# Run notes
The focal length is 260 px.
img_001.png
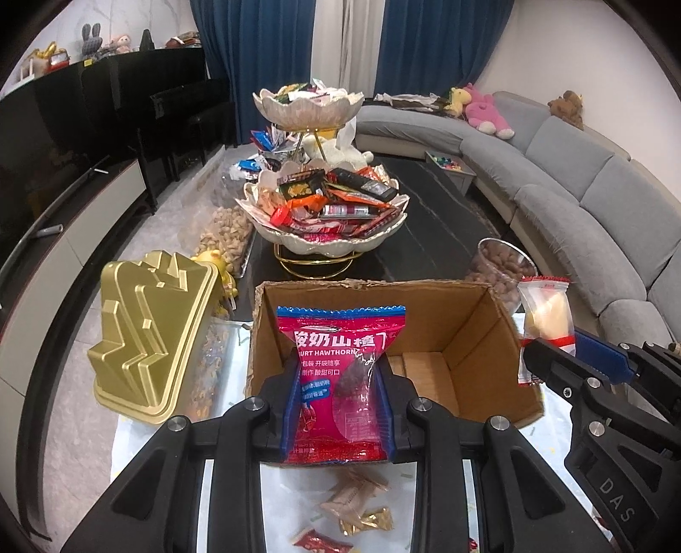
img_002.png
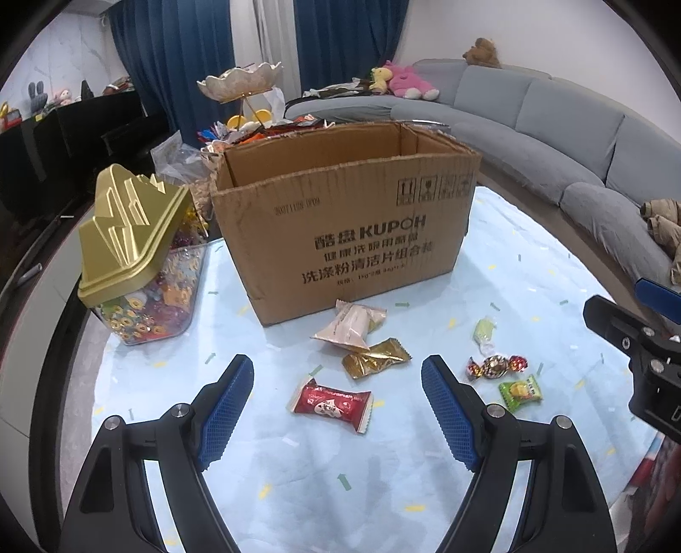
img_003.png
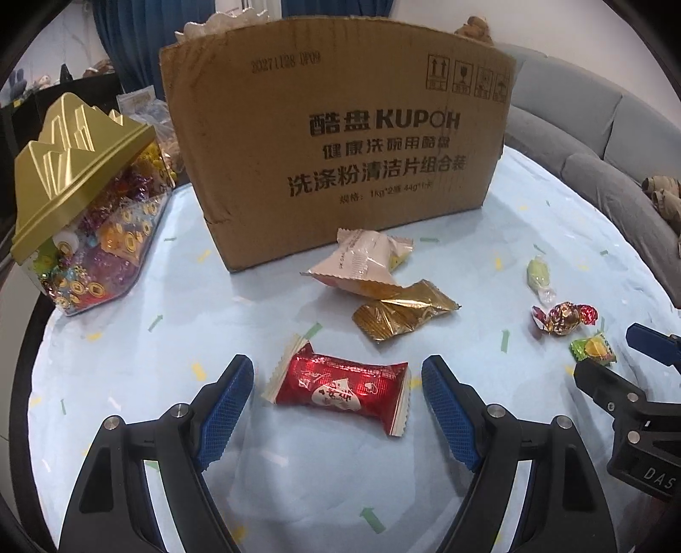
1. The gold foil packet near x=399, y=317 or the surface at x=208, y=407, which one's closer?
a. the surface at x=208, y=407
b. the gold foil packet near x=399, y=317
a
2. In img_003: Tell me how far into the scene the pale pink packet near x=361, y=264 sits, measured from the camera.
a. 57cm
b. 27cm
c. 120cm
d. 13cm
d
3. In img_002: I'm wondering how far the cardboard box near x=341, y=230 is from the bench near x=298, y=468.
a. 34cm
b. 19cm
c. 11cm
b
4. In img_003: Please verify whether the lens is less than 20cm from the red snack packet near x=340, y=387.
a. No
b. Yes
b
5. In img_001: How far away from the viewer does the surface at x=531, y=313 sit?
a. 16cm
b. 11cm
b
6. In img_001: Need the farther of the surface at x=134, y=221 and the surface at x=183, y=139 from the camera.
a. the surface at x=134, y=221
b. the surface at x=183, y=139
b
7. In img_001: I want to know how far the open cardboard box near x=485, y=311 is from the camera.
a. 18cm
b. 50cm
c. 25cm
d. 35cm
c
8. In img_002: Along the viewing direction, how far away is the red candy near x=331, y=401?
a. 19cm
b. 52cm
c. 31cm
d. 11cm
a
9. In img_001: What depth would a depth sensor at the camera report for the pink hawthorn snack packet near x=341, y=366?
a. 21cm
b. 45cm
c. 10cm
c
